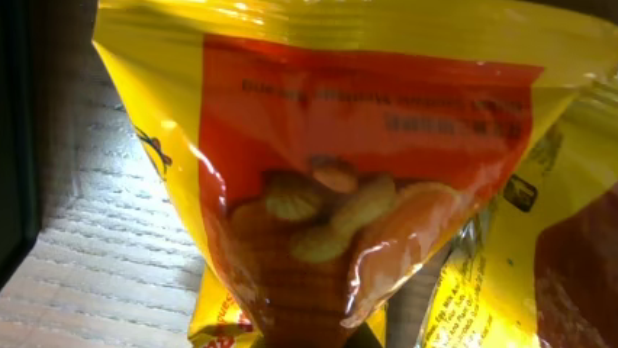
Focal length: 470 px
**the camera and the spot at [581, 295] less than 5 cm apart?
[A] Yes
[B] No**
B

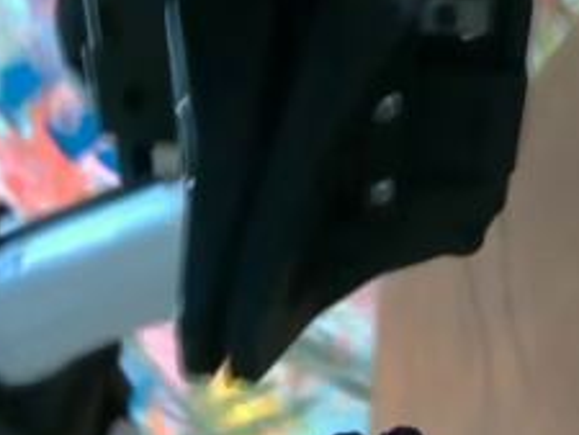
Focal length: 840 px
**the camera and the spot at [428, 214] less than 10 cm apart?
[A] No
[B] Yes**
A

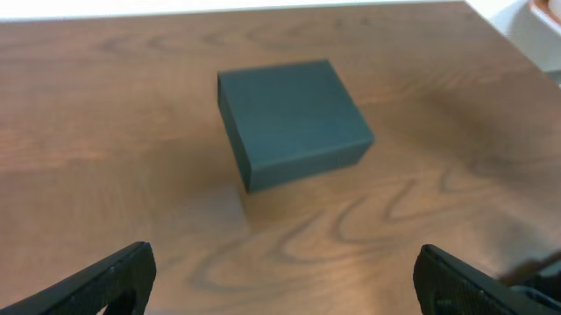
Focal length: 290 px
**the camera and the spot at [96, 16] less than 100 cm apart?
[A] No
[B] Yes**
B

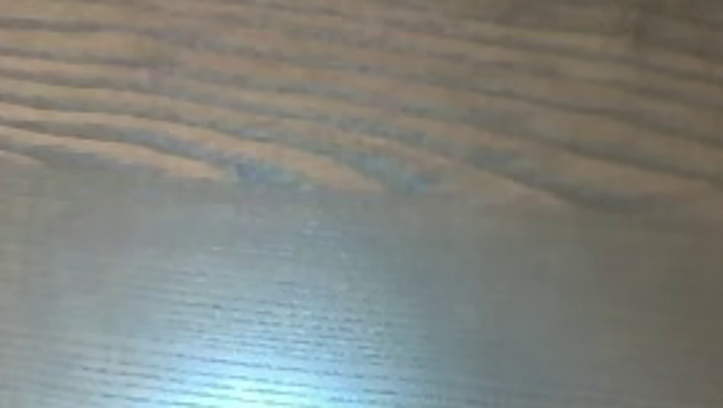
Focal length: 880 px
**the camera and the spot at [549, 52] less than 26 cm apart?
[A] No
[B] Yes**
A

